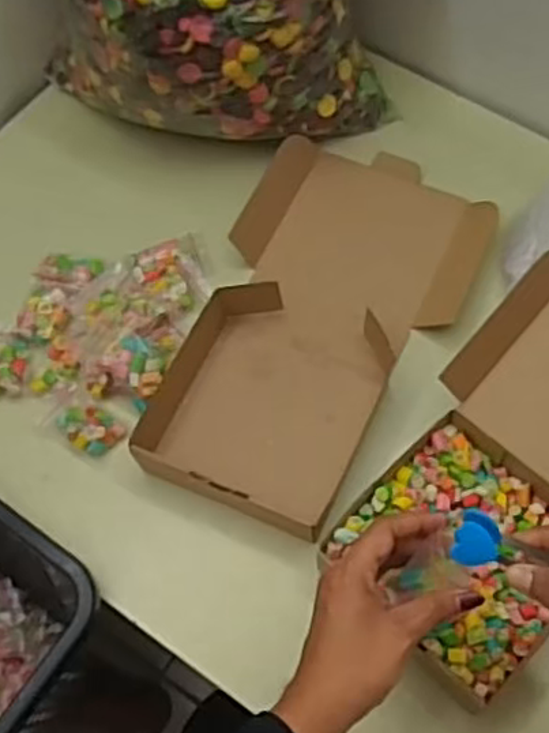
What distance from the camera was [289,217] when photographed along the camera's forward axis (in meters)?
0.803

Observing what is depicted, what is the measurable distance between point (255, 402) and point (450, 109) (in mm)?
363

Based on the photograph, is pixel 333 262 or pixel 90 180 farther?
pixel 90 180

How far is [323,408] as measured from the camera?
2.328 feet

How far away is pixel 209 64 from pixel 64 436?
0.329 metres

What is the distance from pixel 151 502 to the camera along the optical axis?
2.262 feet

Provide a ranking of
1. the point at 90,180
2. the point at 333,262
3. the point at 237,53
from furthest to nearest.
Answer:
the point at 90,180 → the point at 333,262 → the point at 237,53

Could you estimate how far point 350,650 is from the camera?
0.465 metres

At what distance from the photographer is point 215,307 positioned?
2.367 feet

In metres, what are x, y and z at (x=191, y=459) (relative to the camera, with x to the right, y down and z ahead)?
(-0.066, 0.075, 0.678)

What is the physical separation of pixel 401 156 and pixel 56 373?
0.392 m

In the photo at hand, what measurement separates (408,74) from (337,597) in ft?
1.837

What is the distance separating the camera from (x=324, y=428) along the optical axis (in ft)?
2.293

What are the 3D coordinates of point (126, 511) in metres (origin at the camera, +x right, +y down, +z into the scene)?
(-0.119, 0.116, 0.682)

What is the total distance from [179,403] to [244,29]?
306 mm

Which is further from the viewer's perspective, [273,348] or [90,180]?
[90,180]

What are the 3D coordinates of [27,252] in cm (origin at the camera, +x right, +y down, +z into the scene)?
(-23.2, -10.7, 81.4)

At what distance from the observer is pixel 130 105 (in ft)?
2.520

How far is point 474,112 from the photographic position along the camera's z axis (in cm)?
82.8

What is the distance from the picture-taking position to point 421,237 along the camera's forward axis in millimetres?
780

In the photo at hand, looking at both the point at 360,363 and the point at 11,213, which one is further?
the point at 11,213

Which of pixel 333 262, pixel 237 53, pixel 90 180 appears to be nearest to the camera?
pixel 237 53

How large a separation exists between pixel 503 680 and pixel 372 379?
10.34 inches
